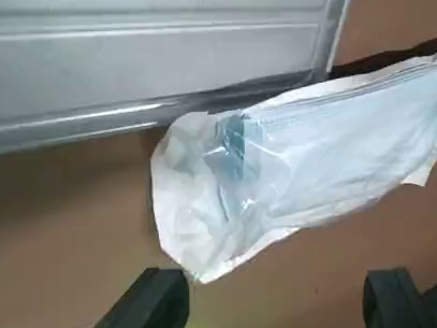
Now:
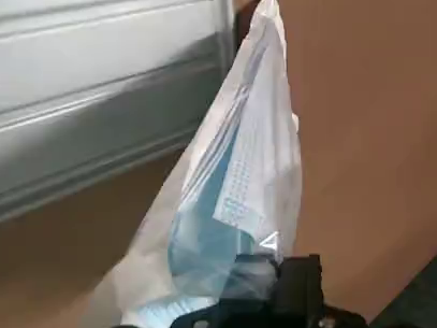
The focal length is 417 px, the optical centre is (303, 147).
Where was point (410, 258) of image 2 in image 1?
[421, 276]
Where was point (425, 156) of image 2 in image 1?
out of view
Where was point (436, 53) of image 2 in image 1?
out of view
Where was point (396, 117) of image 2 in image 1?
out of view
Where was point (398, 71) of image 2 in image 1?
out of view
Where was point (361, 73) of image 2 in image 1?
out of view
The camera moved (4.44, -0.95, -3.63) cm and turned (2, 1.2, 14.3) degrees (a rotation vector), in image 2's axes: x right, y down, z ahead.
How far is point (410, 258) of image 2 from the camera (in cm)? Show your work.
Match in image 1: (421, 276)
Lens distortion: small
With the camera's turn undone = (421, 276) rotated by (-2, -1.2, -14.3) degrees = (443, 259)
Disparity in x = 443 - 410 = 33 px
Pixels from centre = 443 - 303 = 140 px
Depth = (focal length * move right - pixels from centre * move ahead) / disparity = (417 * 4.44 - 140 * (-3.63)) / 33 = (1851.48 - (-508.2)) / 33 = 2359.68 / 33 = 71.5 cm
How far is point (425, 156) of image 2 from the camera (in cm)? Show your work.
Match in image 1: out of view, so can't triangulate
Depth by eye ~ 57.6 cm
